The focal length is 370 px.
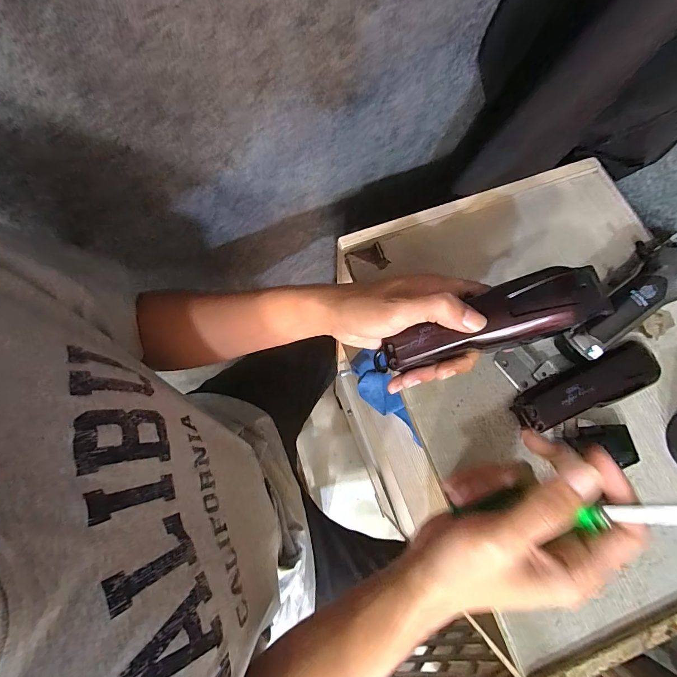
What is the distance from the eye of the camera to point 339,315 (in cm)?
30.1

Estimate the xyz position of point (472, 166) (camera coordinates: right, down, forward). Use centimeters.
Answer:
(13.0, -16.7, 36.0)

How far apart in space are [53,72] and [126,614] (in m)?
0.347

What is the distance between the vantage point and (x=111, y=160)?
1.094ft

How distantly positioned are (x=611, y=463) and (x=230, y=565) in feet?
0.936

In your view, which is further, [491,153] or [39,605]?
[491,153]

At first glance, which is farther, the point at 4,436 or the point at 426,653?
the point at 426,653

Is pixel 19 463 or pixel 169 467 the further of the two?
pixel 169 467

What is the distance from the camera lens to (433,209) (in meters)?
0.378

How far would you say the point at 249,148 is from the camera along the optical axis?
37.9 centimetres

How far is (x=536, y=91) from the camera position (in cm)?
28.5

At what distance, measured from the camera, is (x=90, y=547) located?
193mm

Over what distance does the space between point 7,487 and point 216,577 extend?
0.159 metres

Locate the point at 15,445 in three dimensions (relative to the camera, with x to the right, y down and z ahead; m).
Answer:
(-0.165, 0.055, 0.189)

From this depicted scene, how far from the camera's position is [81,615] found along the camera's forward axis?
0.175m

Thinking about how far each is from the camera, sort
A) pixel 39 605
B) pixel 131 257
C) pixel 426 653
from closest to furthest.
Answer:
pixel 39 605 < pixel 131 257 < pixel 426 653

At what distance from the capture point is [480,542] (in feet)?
0.692

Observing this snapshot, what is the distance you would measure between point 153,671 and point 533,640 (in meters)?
0.263

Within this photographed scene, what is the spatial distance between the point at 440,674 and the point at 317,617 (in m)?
0.652

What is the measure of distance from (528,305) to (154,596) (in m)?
0.295

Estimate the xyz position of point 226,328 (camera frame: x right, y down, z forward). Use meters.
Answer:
(-0.114, -0.010, 0.376)

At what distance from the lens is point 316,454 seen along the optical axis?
1.205 metres

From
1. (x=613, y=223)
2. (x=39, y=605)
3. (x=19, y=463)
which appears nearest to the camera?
(x=39, y=605)
